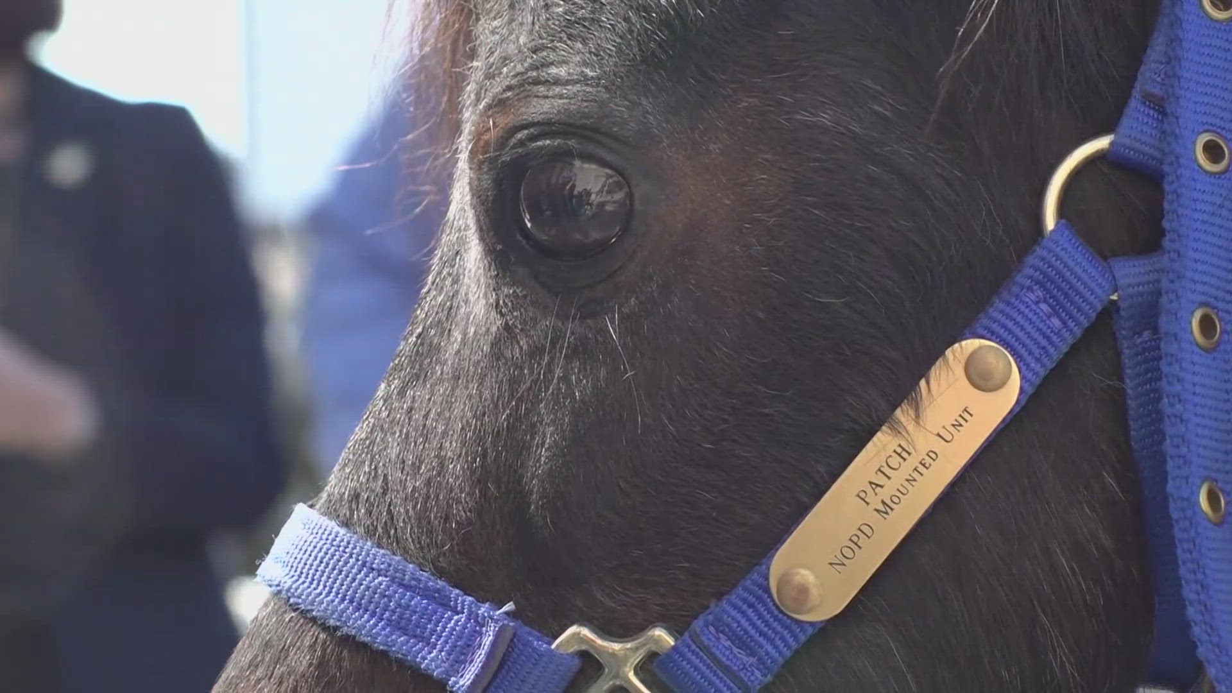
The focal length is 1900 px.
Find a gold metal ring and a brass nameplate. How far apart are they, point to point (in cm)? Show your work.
Gold metal ring: pixel (1064, 178), depth ≈ 62.7 cm
Brass nameplate: pixel (893, 480), depth ≈ 62.2 cm
Difference across the image ≈ 11.5 cm
Depth difference = 62.7 - 62.2 = 0.5 cm
Total distance = √(difference across the image² + depth difference²) = √(11.5² + 0.5²) = 11.5 cm
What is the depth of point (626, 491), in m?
0.636
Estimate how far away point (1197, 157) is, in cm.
60.4
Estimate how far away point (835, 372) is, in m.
0.631
